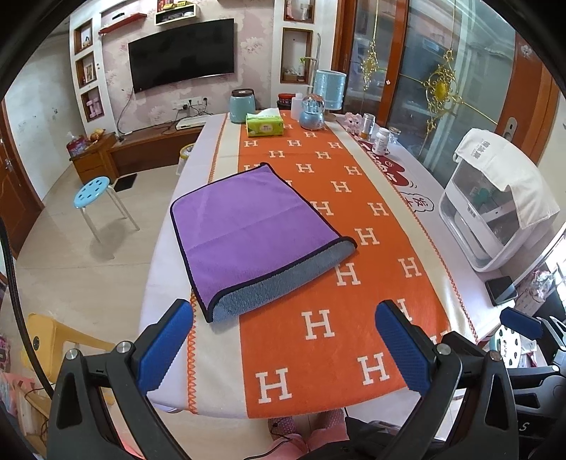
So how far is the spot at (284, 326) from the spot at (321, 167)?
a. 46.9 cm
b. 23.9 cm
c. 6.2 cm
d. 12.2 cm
a.
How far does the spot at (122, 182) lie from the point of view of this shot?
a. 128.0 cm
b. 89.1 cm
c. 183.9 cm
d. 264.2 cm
c.
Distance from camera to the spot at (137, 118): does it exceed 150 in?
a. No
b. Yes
a.
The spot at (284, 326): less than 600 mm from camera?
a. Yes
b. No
a.
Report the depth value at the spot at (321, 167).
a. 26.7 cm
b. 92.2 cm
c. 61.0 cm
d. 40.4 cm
c.
